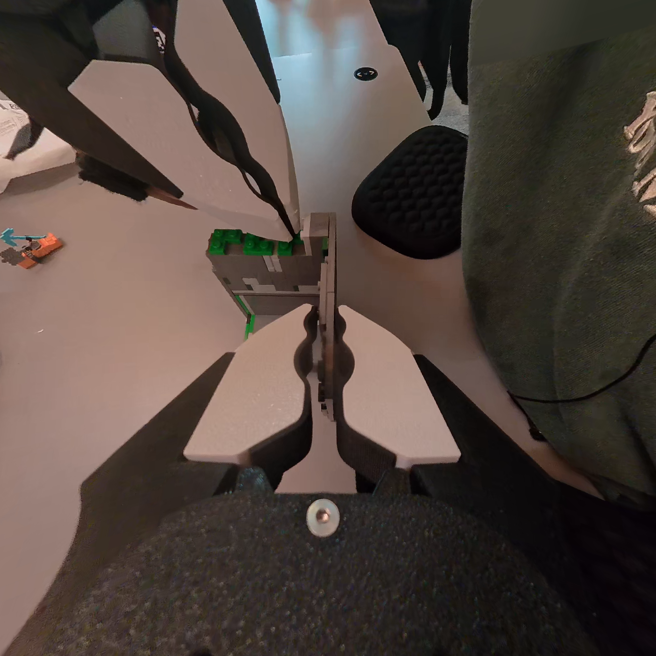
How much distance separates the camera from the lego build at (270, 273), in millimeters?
170
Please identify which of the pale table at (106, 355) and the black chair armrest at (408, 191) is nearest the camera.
pale table
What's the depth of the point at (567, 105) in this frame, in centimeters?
15.4
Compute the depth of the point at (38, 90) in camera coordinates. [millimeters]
83
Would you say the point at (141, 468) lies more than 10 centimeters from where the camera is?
No.
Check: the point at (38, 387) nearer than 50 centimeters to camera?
Yes.
